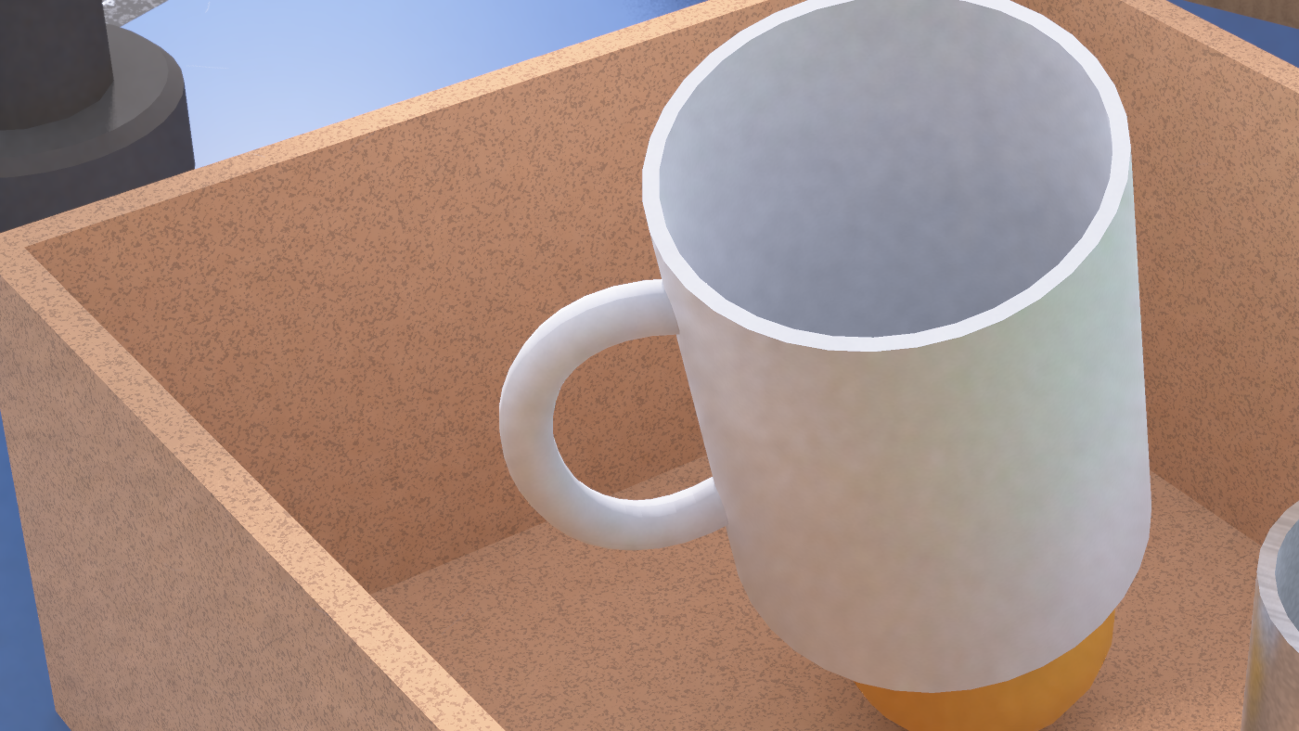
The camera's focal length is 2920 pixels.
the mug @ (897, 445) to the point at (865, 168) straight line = 8 centimetres.
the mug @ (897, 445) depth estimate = 50 centimetres.
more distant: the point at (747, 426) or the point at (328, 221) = The point at (328, 221).
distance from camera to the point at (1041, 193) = 56 centimetres.
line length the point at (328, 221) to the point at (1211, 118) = 19 centimetres.
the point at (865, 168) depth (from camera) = 57 centimetres.
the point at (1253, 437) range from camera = 67 centimetres.
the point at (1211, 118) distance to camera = 64 centimetres.
